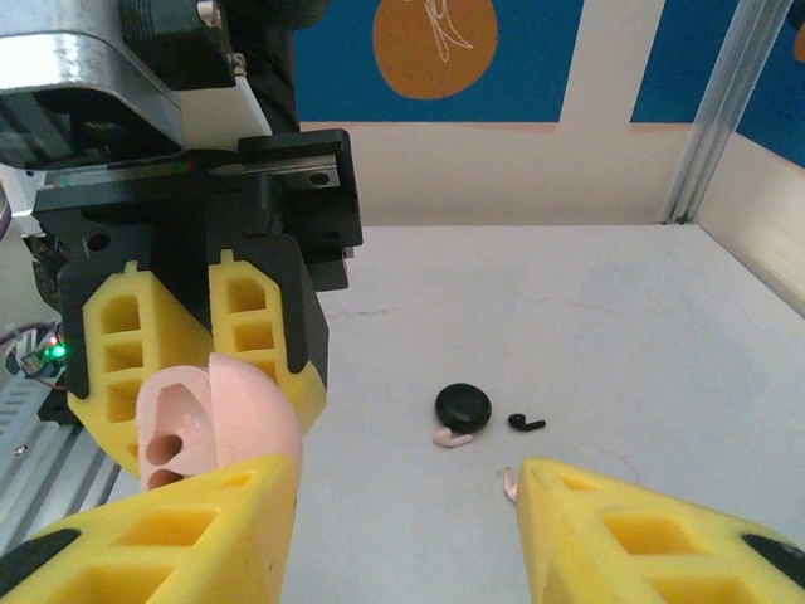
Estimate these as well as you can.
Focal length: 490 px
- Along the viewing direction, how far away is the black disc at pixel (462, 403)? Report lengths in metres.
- Its depth is about 0.425 metres.
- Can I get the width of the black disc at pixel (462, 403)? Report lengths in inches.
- Probably around 1.9 inches.
